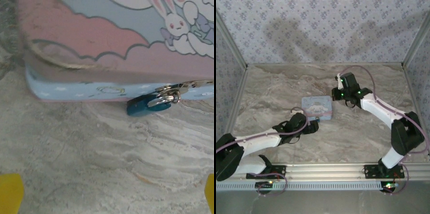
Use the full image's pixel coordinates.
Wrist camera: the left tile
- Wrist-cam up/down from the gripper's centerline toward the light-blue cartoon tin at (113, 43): up
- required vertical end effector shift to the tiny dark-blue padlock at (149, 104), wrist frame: 22 millimeters up
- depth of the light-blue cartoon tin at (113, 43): 68 millimeters
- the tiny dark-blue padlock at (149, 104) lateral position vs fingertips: 26 millimeters to the right
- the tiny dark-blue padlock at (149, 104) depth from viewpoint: 127 millimeters
